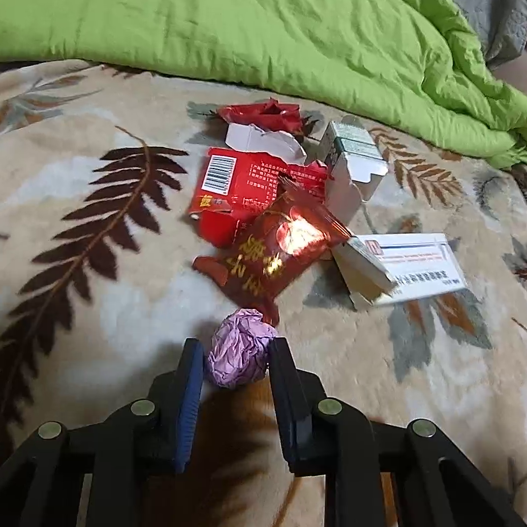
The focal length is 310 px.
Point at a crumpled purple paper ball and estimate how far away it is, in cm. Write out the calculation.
Location: (239, 346)
Edge pixels: (228, 389), (253, 309)
Size in the image = √((253 - 228)² + (389 - 309)²) = 84 px
Real size ≈ 3.4 cm
Distance from the camera = focal length × real size / size in the image = 310 × 3.4 / 84 = 12.5 cm
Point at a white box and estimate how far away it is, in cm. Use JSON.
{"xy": [406, 264], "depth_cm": 18.6}
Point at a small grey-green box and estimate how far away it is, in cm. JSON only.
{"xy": [350, 157], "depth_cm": 19.6}
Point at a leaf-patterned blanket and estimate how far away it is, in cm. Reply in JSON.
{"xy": [10, 234], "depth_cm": 13.9}
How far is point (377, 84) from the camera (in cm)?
36.4
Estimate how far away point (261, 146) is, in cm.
20.5
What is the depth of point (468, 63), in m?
0.385
